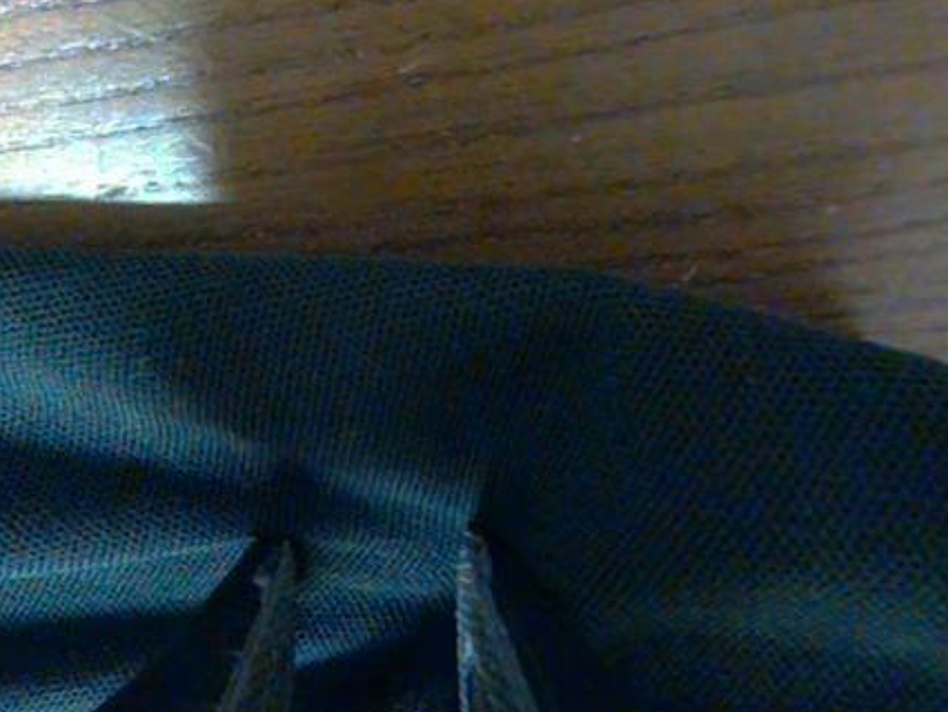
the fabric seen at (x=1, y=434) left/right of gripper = left
